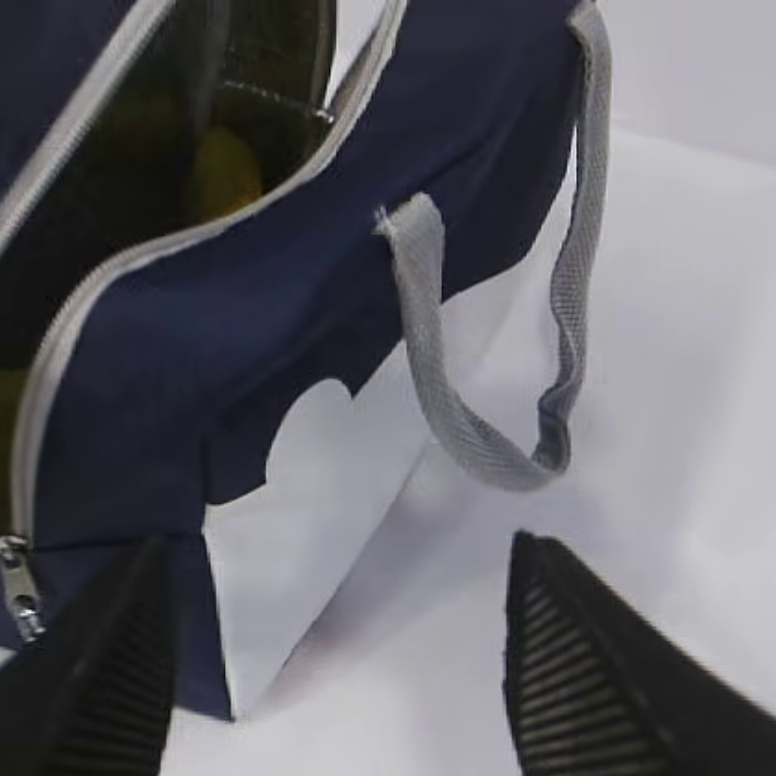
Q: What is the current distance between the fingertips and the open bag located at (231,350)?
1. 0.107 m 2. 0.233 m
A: 1
